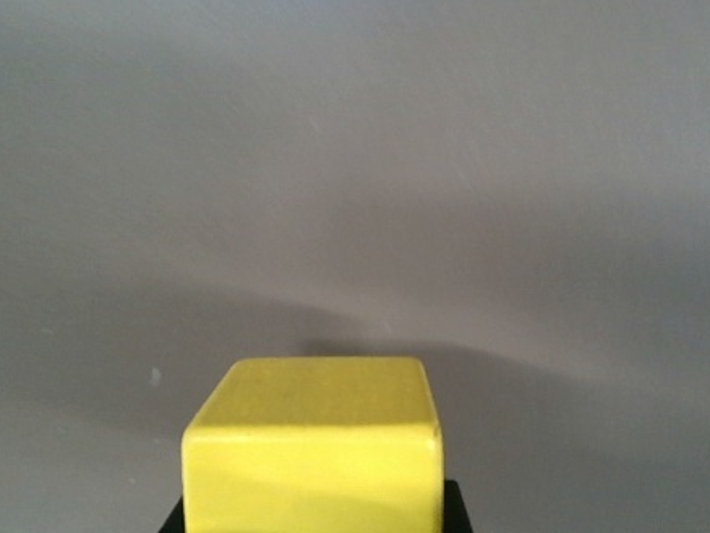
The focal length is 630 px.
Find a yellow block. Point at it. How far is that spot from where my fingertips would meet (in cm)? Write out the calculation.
Where the fingertips would meet: pixel (329, 514), depth ≈ 16.4 cm
Yellow block: pixel (313, 454), depth ≈ 12.5 cm
Forward = object depth - fingertip depth = 12.5 - 16.4 = -3.9 cm
Right of the fingertips ≈ -0.1 cm
Down from the fingertips ≈ -2.6 cm
Straight-line distance = √(forward² + right² + down²) = √((-3.9)² + (-0.1)² + (-2.6)²) = 4.7 cm
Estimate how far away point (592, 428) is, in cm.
19.8
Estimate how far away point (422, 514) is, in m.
0.125
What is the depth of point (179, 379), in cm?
20.7
